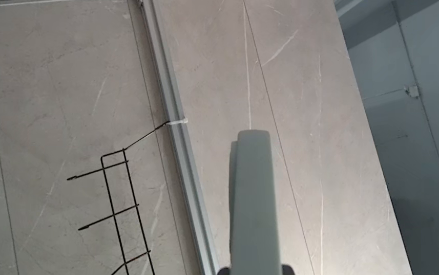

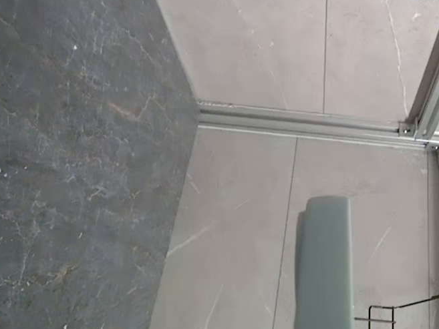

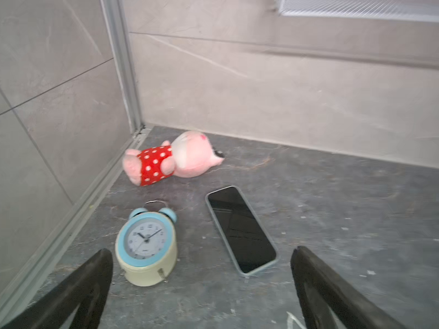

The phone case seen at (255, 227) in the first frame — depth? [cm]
~8.2cm
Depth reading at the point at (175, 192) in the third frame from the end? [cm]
~68.8cm
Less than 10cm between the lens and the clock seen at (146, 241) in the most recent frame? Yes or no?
No
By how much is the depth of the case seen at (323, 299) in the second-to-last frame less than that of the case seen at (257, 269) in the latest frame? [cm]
20.6cm
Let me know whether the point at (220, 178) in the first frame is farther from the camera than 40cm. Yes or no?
Yes
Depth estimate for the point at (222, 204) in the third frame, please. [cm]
~36.1cm
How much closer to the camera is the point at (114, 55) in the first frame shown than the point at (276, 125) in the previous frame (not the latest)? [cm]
17.1cm
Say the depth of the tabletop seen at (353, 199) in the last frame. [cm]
~42.4cm
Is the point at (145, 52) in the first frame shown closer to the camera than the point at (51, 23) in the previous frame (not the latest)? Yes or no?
No
